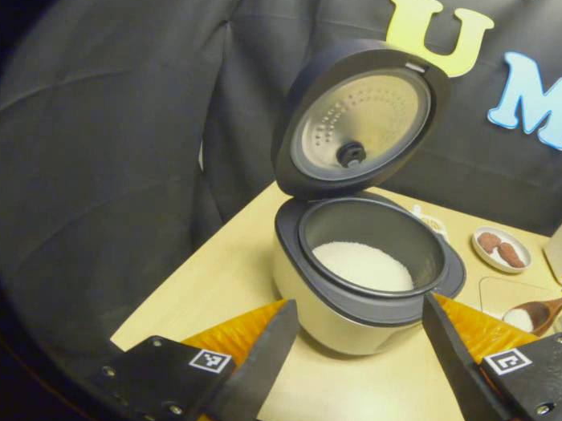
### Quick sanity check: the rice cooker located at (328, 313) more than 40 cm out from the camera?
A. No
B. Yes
A. No

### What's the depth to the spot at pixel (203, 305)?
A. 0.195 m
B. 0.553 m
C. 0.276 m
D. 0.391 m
D. 0.391 m

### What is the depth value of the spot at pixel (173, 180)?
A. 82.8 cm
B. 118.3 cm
A. 82.8 cm

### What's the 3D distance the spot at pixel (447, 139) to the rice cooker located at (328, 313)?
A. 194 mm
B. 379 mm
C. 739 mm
C. 739 mm

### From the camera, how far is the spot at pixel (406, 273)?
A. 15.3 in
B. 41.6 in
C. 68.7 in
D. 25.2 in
A. 15.3 in

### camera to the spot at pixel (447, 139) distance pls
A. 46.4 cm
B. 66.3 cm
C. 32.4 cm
B. 66.3 cm

